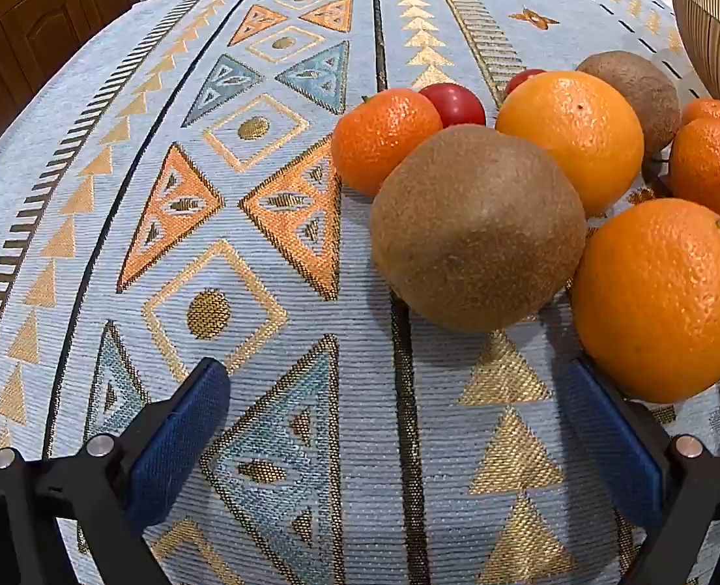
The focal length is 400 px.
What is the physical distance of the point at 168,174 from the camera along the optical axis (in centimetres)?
17.2

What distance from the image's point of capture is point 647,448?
0.06 meters

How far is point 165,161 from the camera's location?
0.583 ft

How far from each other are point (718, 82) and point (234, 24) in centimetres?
35.4

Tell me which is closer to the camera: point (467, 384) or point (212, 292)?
point (467, 384)

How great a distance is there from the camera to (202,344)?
0.418ft

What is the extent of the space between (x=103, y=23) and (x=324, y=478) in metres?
1.66

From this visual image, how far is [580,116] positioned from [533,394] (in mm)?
89

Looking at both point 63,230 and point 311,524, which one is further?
point 63,230

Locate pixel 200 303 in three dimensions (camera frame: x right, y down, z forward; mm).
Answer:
(-57, 5, 136)

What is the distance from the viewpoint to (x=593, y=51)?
0.21m

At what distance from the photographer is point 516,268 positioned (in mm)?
89

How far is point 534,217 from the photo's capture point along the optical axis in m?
0.09

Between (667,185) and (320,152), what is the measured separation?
0.17 metres

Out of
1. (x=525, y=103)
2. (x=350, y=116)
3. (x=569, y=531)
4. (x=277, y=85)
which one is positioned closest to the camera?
(x=569, y=531)

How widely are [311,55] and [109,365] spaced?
20.8 cm

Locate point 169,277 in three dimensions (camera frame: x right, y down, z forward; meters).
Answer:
(-0.073, -0.004, 0.142)

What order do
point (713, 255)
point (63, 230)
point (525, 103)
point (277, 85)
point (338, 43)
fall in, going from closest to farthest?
point (713, 255) < point (525, 103) < point (63, 230) < point (277, 85) < point (338, 43)

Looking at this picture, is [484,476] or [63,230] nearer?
[484,476]

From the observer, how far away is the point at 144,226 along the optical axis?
15.7 cm

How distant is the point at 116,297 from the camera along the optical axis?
0.14 m

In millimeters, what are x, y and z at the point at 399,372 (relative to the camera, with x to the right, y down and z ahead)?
(11, 24, 119)

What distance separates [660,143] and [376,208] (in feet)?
0.43
